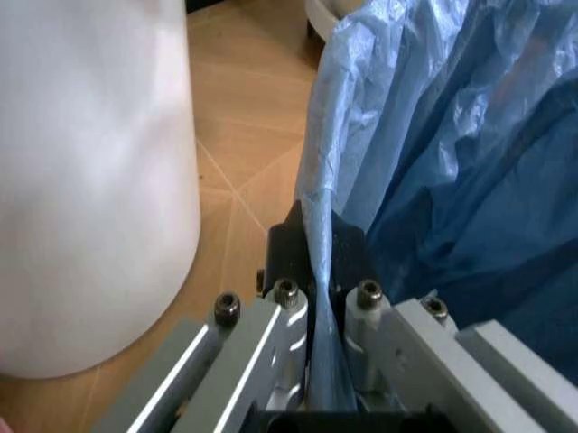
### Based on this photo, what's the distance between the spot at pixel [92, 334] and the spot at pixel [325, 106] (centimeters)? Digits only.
33.0

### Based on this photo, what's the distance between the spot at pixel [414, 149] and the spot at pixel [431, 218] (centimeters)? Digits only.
6.2

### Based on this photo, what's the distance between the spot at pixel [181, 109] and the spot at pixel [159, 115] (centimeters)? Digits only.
4.1

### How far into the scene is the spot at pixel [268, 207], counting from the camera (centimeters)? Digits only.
53.2

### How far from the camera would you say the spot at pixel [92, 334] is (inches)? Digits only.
12.4

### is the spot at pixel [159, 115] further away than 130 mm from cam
yes

